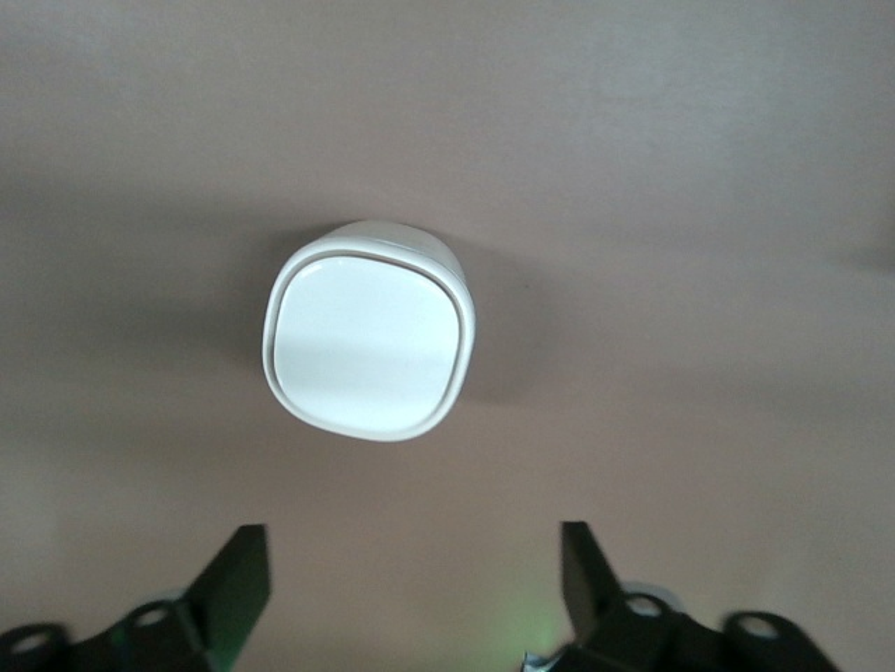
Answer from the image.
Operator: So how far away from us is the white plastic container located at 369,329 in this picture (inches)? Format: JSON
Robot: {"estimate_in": 13.0}
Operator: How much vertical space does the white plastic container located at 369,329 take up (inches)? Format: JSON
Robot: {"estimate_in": 5.5}
